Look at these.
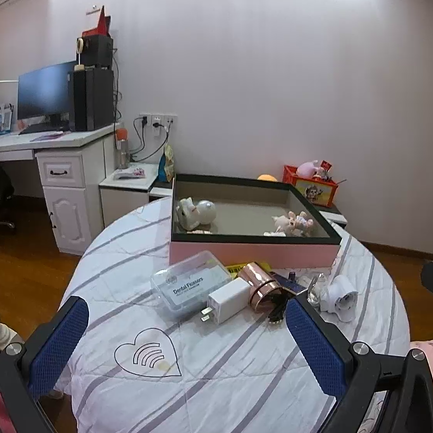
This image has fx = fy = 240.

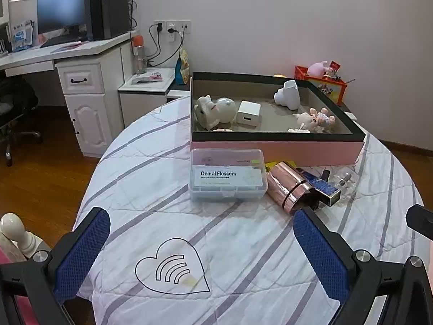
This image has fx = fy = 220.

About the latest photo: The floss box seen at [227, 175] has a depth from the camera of 9.6 in.
